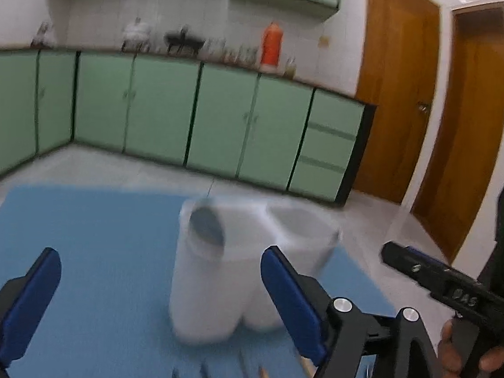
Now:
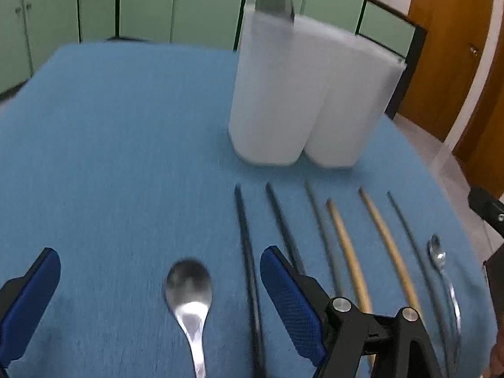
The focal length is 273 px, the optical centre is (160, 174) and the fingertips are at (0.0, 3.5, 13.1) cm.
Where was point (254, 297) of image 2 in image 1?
out of view
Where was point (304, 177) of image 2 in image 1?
[238, 348]
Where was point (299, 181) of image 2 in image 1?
[233, 353]
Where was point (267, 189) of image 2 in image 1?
[202, 370]
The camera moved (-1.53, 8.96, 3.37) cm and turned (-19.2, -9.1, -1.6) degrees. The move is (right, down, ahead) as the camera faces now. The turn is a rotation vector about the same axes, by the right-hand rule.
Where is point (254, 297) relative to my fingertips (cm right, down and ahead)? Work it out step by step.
Same point in image 1: out of view, so can't triangulate
Depth by eye ≈ 13.6 cm
Right of the camera ≈ 5.3 cm
Down from the camera ≈ 6.9 cm
Offset = (right, down, depth) - fingertips = (5.3, 6.9, 13.6) - (0.0, 3.5, 13.1) = (5.3, 3.4, 0.5) cm
Between the fingers? no
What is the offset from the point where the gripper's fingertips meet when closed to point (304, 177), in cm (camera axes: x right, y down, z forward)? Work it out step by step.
Same point in image 1: (238, 348)
Lens distortion: too large to triangulate
Depth by eye ≈ 21.3 cm
Right of the camera ≈ 12.4 cm
Down from the camera ≈ 0.2 cm
Offset = (right, down, depth) - fingertips = (12.4, 0.2, 21.3) - (0.0, 3.5, 13.1) = (12.4, -3.3, 8.2) cm
Between the fingers? no
